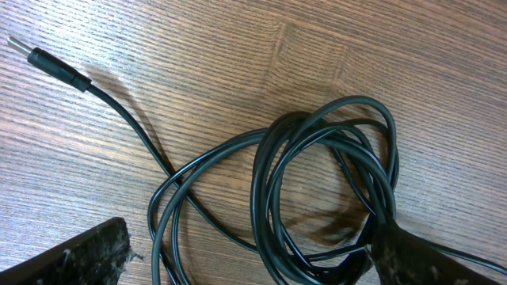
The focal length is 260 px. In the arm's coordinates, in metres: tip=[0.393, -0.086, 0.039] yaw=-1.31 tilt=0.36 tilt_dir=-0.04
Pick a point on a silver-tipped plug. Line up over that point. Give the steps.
Silver-tipped plug: pixel (14, 43)
Going straight down, the gripper lands at: (242, 192)
Error right in the picture ≈ -0.105 m
Error up in the picture ≈ 0.075 m
Picture right, in the arm's axes = (cos(yaw), sin(yaw)) = (cos(-1.31), sin(-1.31)) = (0.258, -0.966)
Picture up, in the arm's axes = (-sin(yaw), cos(yaw)) = (0.966, 0.258)
Move = error right × picture right + error up × picture up = -0.105 × (0.258, -0.966) + 0.075 × (0.966, 0.258) = (0.045, 0.121) m
New position = tip + move = (0.393, -0.086) + (0.045, 0.121) = (0.438, 0.035) m
Length of the move = √(0.045² + 0.121²) = 0.129 m
Lined up already (within 0.02 m)? 0.129 ≥ 0.02, so no
